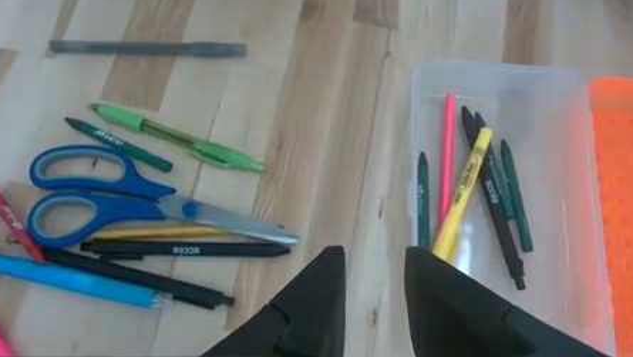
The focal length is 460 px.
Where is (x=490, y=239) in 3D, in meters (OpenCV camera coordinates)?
(0.130, 0.046, 0.341)

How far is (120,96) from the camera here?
1.179 feet

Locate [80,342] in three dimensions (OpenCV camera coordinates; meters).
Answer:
(-0.157, 0.109, 0.310)

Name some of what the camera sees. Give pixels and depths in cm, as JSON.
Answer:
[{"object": "box", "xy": [499, 196], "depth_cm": 34.2}]

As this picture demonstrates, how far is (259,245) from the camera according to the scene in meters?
0.328

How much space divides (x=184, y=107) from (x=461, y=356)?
0.325 m

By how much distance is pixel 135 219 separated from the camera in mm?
327

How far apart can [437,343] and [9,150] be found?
36.3cm

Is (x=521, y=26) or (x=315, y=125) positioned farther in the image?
(x=521, y=26)

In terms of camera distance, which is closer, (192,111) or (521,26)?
(192,111)

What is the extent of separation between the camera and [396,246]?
0.338m

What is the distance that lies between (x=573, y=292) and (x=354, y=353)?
0.545 feet

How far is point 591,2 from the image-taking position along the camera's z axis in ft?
1.340

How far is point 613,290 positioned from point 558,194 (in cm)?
8.1

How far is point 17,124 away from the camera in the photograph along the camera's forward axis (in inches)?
13.74

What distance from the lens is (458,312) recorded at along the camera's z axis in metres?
0.072

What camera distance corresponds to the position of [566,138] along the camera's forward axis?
0.353 meters

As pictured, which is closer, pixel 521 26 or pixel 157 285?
pixel 157 285
